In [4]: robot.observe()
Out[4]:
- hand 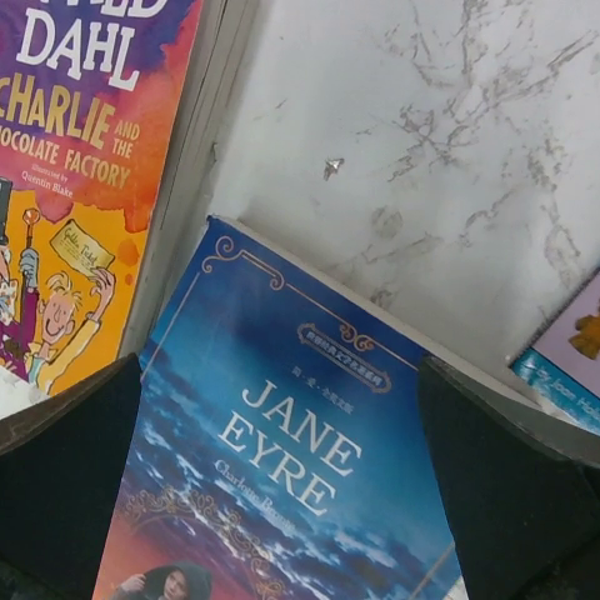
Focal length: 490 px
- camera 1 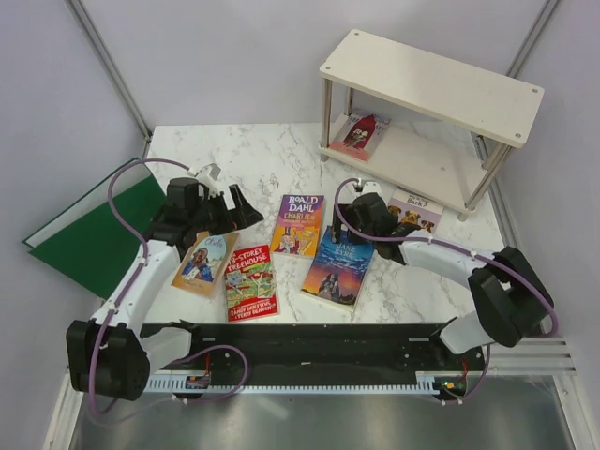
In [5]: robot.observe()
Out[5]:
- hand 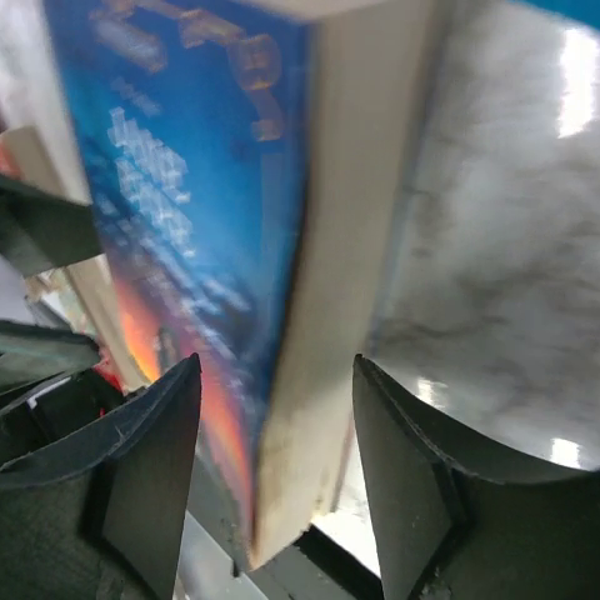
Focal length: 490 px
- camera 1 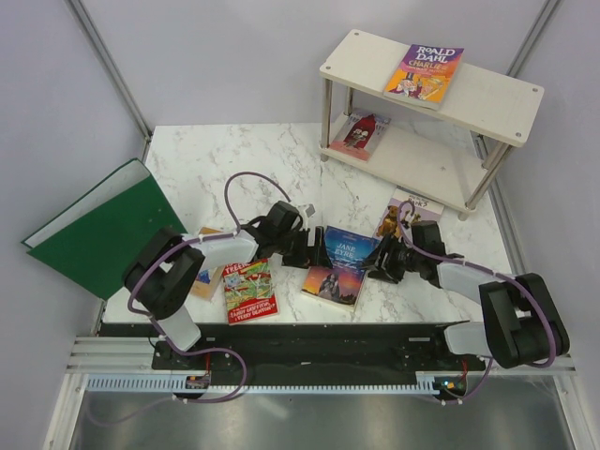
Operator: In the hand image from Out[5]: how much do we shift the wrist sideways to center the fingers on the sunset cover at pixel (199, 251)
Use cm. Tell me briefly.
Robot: Should be 2 centimetres to the left.
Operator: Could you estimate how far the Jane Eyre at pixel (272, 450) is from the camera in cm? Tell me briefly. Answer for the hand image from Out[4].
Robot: The camera is 19 centimetres from the Jane Eyre at pixel (272, 450).
